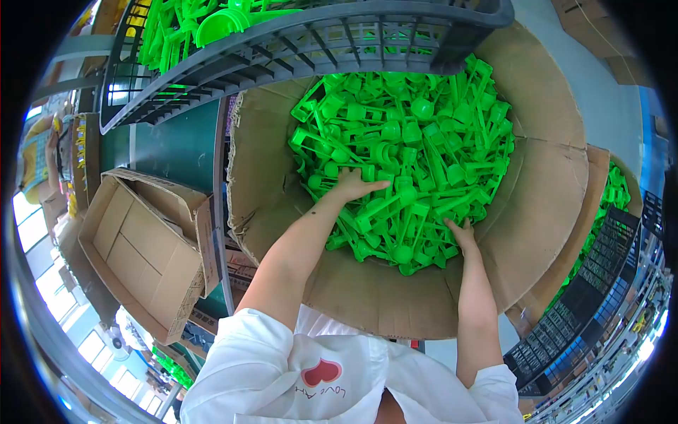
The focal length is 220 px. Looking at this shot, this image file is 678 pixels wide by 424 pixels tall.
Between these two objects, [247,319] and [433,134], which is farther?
[433,134]

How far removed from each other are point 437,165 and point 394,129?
0.455 feet

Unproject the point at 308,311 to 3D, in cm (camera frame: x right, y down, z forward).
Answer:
(-9.2, 23.6, 53.2)

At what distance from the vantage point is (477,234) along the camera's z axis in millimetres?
580

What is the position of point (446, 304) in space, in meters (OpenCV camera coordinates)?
(0.264, 0.215, 0.487)

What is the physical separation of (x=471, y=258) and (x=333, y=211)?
1.064 feet

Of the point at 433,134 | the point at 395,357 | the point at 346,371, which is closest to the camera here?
the point at 346,371

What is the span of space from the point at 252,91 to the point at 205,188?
0.669ft

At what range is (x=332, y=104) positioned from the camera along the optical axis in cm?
46.8

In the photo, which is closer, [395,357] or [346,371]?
[346,371]

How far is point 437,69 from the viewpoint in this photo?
7.63 inches

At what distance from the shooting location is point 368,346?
0.27 metres

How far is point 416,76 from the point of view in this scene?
37.3cm

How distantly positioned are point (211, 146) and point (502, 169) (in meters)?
0.73

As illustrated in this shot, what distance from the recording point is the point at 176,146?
1.099 feet

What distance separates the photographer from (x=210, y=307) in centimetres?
48.3

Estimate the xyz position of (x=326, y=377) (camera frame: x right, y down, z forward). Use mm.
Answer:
(-19, 170, 193)

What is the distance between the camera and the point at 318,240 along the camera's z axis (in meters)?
0.37

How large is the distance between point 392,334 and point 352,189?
0.32 meters

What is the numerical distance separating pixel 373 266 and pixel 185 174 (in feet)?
1.70

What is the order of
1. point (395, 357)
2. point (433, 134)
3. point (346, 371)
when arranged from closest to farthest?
point (346, 371) → point (395, 357) → point (433, 134)

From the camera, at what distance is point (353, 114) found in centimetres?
50.0
